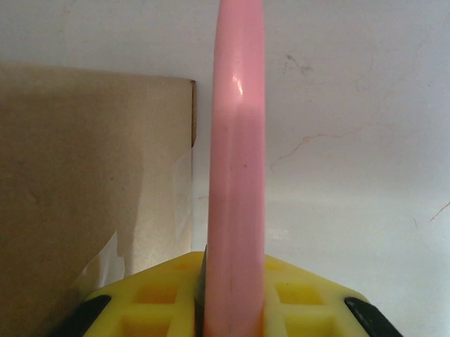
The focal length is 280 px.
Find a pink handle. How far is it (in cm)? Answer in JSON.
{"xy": [235, 262], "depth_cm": 5.7}
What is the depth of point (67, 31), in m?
0.170
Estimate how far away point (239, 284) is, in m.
0.056
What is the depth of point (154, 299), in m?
0.071
